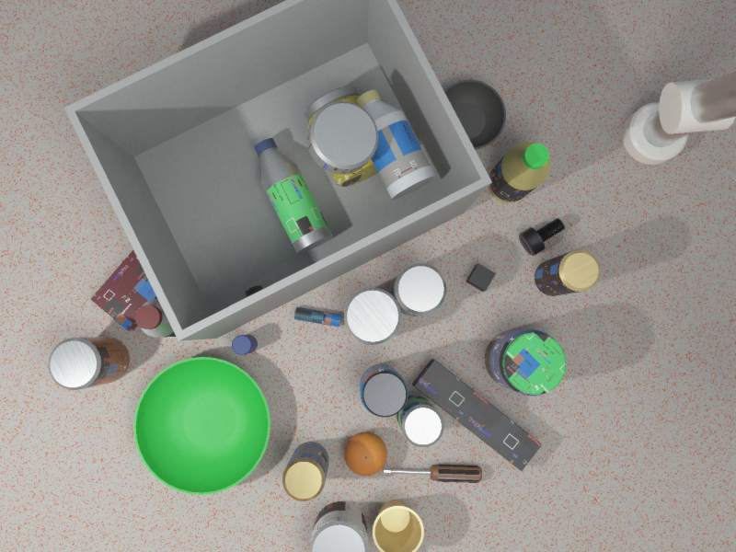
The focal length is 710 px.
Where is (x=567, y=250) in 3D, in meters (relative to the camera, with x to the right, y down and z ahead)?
(0.291, -0.037, 1.032)

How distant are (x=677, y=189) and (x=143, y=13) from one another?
2.727 feet

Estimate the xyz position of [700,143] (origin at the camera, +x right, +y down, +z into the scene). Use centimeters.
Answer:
(49.3, -19.6, 104.7)

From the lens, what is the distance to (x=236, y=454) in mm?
990

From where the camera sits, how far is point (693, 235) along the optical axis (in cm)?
103.6

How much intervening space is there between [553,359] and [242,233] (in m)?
0.47

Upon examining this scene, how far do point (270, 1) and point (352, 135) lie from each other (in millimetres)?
333

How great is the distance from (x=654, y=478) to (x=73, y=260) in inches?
35.08

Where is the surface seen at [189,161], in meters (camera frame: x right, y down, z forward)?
(-0.261, -0.167, 1.029)

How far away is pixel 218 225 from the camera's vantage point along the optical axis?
40.28 inches

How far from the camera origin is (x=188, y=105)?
0.95 m

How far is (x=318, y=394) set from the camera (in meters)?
1.01

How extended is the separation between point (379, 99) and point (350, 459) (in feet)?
1.58

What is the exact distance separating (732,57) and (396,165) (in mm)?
569

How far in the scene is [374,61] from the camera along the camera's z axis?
41.15 inches

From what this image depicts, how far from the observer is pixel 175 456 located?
98.5 cm

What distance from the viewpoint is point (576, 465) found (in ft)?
3.31

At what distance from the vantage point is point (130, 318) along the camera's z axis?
986mm
